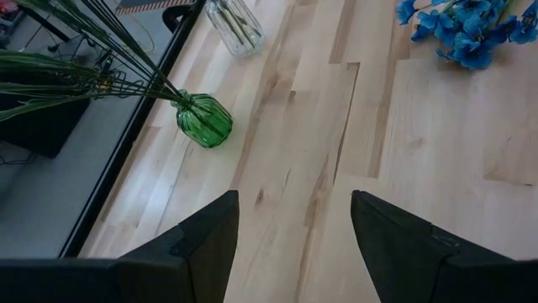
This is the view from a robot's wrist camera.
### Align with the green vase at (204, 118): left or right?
left

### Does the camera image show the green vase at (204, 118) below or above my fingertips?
above

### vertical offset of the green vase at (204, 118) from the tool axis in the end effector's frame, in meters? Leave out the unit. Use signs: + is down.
0.024

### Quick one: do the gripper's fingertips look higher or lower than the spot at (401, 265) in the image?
higher

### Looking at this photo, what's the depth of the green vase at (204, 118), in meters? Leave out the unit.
0.362

